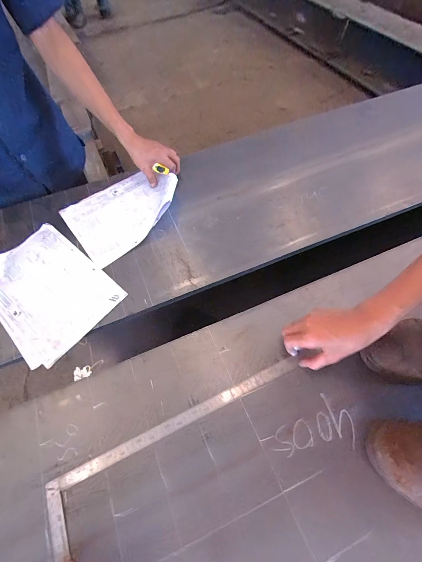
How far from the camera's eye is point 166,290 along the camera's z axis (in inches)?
21.18

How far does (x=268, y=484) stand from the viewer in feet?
1.178

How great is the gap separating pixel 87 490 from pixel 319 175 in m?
0.851

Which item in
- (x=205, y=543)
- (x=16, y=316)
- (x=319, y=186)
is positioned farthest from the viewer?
(x=319, y=186)

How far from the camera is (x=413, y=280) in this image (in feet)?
1.170

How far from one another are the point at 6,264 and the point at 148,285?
0.338 meters

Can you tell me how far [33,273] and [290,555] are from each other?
69.4 centimetres

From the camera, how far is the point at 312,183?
69.2cm

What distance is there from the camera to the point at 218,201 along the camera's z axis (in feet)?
2.171

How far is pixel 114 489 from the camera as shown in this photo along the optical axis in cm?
35.6

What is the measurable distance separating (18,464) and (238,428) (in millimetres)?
357

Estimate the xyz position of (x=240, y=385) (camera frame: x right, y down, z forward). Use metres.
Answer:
(0.052, 0.187, 0.431)

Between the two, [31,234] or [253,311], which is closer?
[253,311]

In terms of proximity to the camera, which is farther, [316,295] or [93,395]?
[316,295]

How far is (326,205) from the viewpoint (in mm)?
661

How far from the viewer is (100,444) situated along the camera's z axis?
0.385m

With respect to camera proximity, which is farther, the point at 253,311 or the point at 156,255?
the point at 156,255

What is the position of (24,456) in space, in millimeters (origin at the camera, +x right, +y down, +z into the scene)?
(-301, 285, 375)

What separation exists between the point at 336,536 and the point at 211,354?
0.304 meters

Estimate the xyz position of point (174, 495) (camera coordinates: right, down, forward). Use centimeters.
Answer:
(-5.6, 32.1, 35.1)

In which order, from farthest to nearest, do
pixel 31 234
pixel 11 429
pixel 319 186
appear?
pixel 319 186 → pixel 31 234 → pixel 11 429

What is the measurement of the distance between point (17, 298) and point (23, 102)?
47.5cm

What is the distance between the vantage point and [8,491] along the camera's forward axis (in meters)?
0.353
